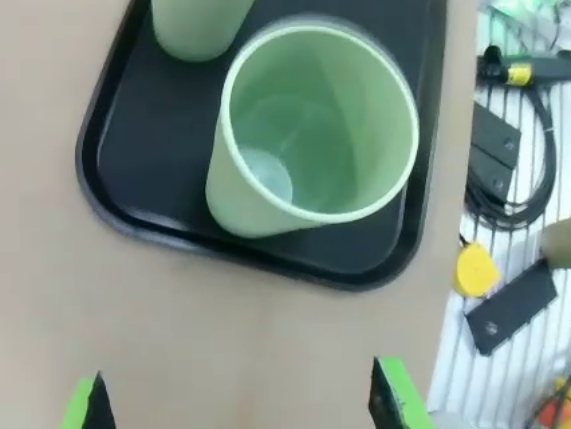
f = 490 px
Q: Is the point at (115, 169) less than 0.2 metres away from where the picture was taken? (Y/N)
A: N
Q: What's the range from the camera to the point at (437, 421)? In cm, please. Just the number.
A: 49.9
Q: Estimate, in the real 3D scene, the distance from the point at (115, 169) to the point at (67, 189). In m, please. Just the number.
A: 0.035
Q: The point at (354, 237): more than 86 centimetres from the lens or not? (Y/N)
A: N
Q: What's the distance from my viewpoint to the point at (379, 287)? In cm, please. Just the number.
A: 34.1
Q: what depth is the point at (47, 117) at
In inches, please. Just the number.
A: 11.6
